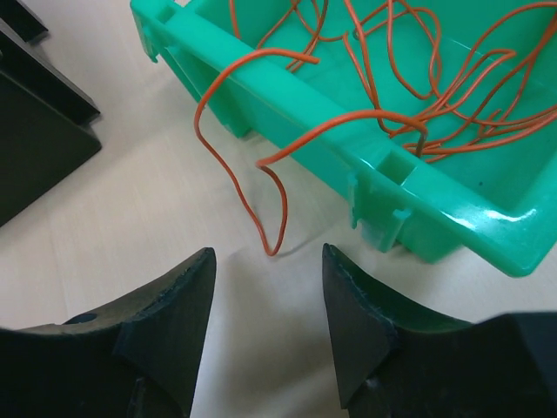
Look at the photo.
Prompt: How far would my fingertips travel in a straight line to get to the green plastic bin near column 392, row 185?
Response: 7.8 centimeters

